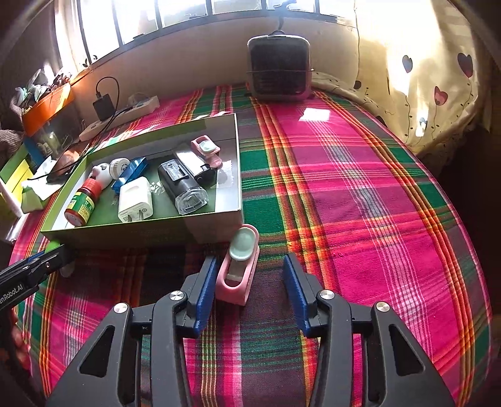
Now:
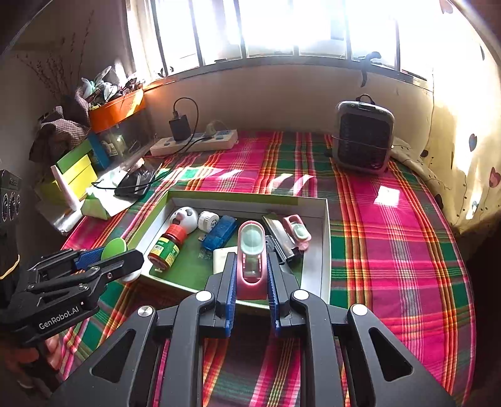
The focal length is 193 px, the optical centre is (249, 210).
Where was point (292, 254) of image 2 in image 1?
[201, 171]
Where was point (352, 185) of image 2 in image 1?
[272, 110]
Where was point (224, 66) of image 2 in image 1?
[142, 40]
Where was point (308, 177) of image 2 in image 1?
[224, 112]
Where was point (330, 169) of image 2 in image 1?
[249, 104]
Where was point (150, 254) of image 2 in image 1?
[66, 211]
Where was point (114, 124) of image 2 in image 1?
[45, 121]
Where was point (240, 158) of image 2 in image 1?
[159, 116]
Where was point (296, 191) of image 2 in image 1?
hidden
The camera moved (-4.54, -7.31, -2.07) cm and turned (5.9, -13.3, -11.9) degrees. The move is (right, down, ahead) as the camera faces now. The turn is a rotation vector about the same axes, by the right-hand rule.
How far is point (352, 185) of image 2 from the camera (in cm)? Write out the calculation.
Same point in image 1: (272, 110)
Lens distortion: too large to triangulate
Depth by eye ≈ 30.3 cm
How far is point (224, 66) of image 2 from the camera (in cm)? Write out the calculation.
Same point in image 1: (142, 40)
Lens distortion: too large to triangulate
Depth by eye ≈ 42.7 cm
